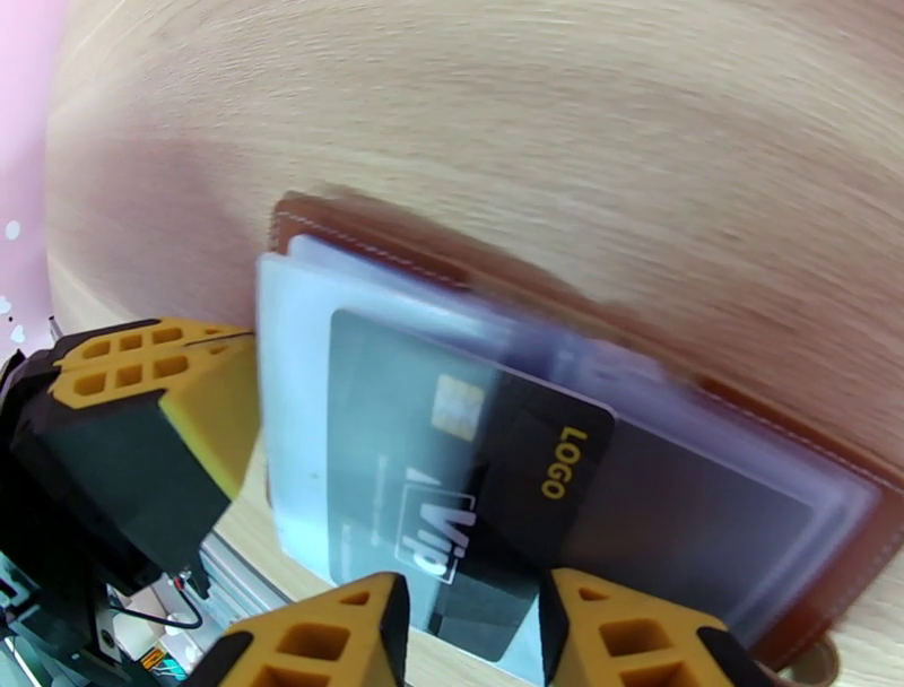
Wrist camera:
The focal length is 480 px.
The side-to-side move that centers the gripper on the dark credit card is 0.4 cm left.
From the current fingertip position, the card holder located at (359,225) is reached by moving 2.6 cm left, 6.4 cm up and 4.2 cm forward.
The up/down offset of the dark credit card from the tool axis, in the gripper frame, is 2.7 cm up.
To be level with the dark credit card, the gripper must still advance 1.2 cm.
